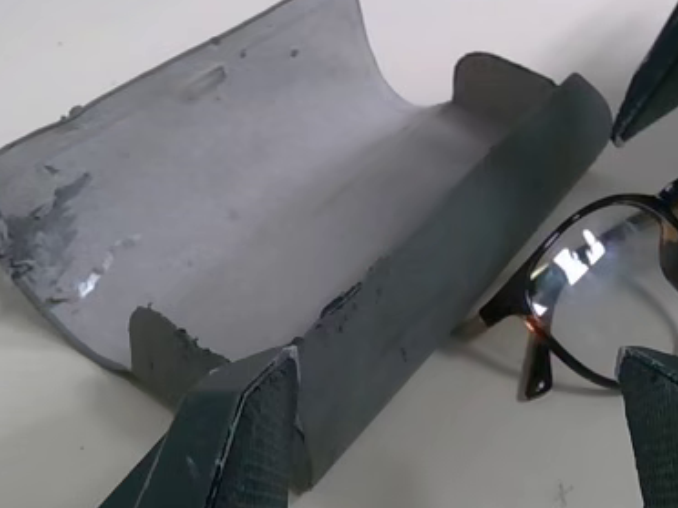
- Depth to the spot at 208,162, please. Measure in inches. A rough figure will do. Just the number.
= 9
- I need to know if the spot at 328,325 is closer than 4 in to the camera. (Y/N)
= N.
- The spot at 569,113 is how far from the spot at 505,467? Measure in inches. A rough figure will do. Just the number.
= 4
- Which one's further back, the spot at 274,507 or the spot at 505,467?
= spot at 505,467
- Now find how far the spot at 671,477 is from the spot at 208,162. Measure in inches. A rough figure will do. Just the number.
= 7
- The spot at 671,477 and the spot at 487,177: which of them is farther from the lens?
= spot at 487,177
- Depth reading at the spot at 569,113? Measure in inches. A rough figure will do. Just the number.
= 8
